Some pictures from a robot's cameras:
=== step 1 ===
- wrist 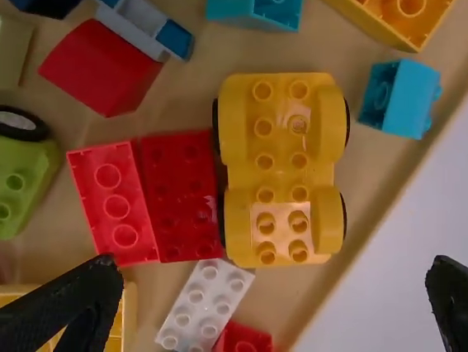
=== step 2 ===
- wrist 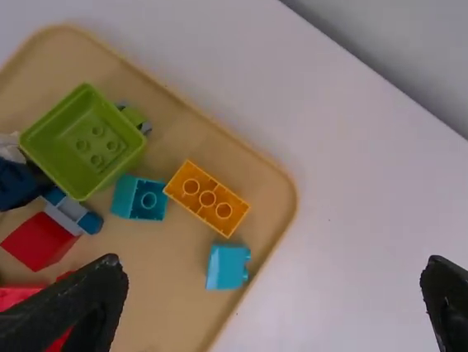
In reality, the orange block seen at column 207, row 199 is 33 millimeters wide.
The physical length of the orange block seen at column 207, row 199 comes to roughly 65 millimeters.
